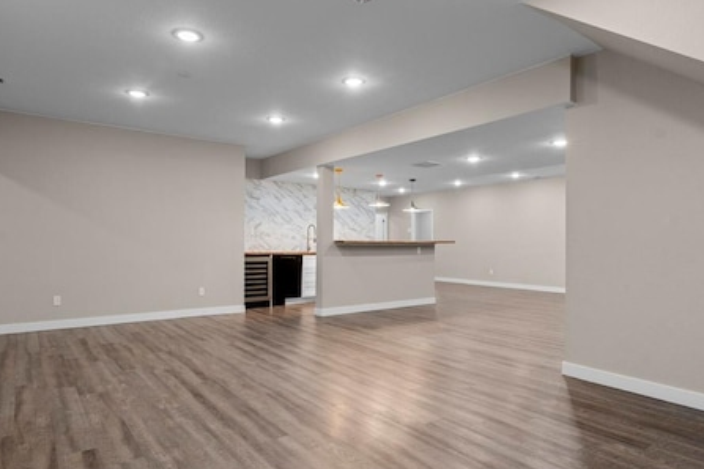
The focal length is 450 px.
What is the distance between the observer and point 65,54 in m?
3.56

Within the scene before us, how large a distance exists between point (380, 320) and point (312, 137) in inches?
108

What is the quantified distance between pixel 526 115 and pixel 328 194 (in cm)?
318

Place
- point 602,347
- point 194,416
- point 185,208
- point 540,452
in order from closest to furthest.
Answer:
point 540,452 < point 194,416 < point 602,347 < point 185,208

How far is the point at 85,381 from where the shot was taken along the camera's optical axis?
3.36 m

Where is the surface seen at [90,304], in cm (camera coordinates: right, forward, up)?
(-331, 558, -89)

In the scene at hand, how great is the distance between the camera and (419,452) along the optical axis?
2.28 m

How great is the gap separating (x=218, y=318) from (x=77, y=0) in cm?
433

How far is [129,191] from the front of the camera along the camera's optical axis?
232 inches

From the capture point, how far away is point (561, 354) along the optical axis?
13.9 ft

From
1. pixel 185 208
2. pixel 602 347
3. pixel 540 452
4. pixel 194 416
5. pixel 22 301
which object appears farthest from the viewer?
pixel 185 208

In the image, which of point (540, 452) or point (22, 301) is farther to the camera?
point (22, 301)

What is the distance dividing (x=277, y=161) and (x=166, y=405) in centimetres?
526

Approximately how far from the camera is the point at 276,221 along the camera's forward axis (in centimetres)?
897

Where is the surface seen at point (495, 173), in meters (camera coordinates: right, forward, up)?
(2.74, 8.73, 1.16)

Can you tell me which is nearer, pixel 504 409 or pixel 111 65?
pixel 504 409

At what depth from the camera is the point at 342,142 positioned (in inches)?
241

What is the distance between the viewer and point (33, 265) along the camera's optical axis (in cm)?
523

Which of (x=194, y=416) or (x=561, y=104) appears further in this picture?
(x=561, y=104)

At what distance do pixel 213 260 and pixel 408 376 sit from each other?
3993 mm

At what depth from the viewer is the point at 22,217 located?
17.0ft

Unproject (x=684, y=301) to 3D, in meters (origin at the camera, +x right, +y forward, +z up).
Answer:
(2.20, 3.02, -0.45)

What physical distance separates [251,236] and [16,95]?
4566 millimetres
